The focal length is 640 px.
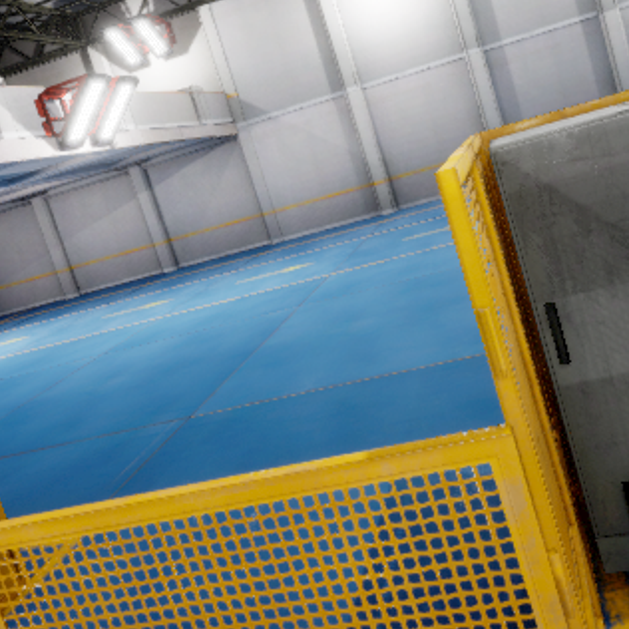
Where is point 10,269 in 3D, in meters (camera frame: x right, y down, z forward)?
(-10.92, -1.89, 25.01)

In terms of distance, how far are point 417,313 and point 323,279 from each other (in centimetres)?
452

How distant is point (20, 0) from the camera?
1866 centimetres

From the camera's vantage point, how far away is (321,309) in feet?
34.5

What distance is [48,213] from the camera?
23646mm

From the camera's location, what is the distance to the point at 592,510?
3154 mm

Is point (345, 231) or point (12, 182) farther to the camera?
point (345, 231)

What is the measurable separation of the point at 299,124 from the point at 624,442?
1837cm

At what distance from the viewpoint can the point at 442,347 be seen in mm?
7022

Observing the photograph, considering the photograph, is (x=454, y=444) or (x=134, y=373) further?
(x=134, y=373)

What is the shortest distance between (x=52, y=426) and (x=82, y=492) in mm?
2768

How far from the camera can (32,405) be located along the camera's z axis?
34.9 ft

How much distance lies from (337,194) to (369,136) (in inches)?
86.7

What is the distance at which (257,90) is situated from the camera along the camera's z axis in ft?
65.6

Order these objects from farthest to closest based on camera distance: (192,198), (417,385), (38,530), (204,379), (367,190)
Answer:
(192,198) → (367,190) → (204,379) → (417,385) → (38,530)

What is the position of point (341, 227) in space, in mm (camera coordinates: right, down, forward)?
(917, -2827, 20085)

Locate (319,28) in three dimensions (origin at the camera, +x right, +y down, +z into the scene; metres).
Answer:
(0.15, -8.92, 18.80)

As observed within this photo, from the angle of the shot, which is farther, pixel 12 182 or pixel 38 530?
pixel 12 182

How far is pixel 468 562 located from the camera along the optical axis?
6.56 ft

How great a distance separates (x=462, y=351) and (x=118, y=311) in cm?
1261

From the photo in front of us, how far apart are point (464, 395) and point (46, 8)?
19.8m

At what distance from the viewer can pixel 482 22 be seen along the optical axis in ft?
57.0

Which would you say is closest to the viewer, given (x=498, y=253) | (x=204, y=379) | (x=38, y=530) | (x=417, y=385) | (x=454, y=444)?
(x=454, y=444)
